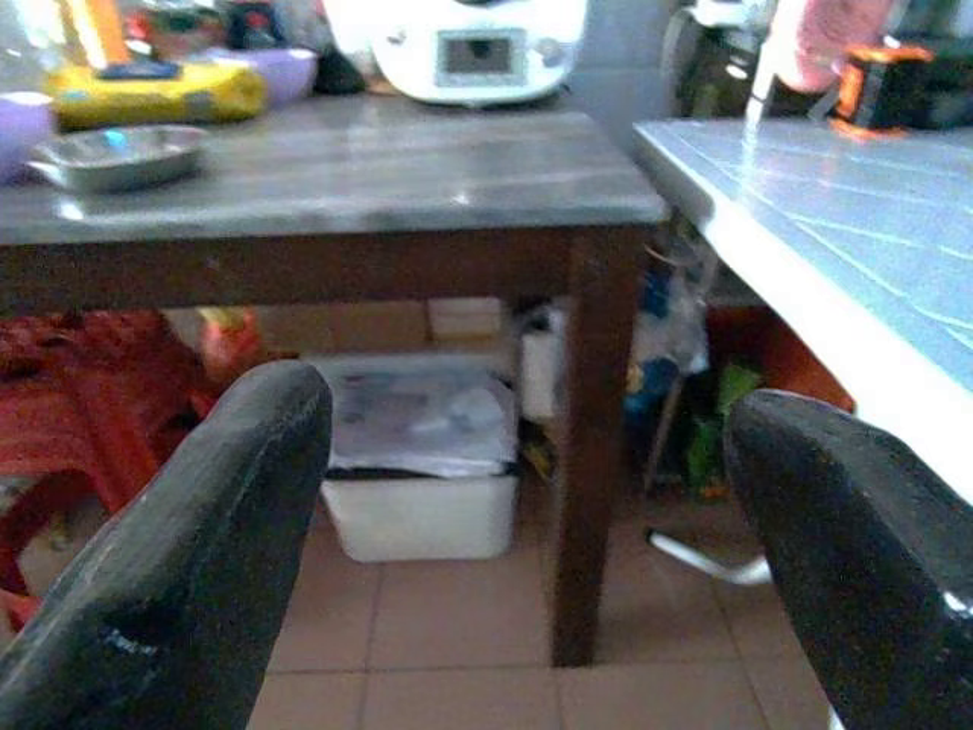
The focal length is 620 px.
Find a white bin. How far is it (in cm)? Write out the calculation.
Pixel: (386, 517)
Edges: (334, 521), (513, 517)
Apparent size = √((513 - 334)² + (521 - 517)²) = 179 px
Physical size ≈ 28.5 cm
Distance = focal length · physical size / apparent size = 620 · 28.5 / 179 = 98.7 cm
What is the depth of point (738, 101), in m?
0.849
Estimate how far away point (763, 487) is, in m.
0.090
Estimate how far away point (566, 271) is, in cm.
53.0
